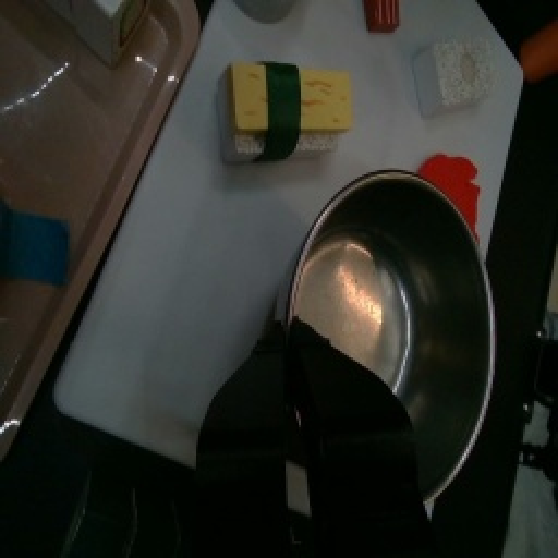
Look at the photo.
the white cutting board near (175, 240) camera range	179mm
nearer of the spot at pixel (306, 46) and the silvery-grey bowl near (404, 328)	the silvery-grey bowl near (404, 328)
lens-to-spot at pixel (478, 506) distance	279mm
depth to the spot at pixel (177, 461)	180mm
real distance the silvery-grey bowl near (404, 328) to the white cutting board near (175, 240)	126mm
